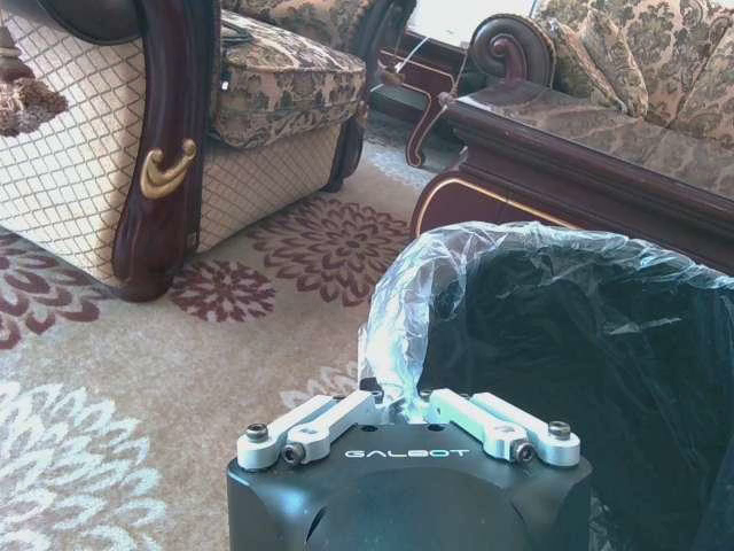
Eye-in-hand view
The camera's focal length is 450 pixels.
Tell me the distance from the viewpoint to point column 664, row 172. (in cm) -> I'd say 54.0 centimeters.
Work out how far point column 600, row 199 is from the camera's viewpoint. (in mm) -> About 572 millimeters from the camera.
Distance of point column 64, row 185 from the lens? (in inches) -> Approximately 28.1 inches.
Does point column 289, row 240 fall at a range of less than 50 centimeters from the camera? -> nope
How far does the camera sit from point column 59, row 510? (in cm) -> Close to 52.6 centimeters.
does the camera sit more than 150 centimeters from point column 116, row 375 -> nope
